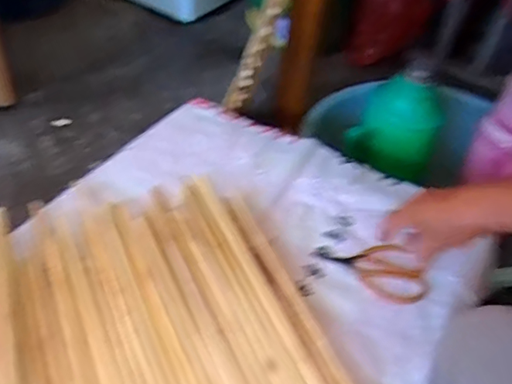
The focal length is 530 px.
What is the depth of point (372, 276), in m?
0.57
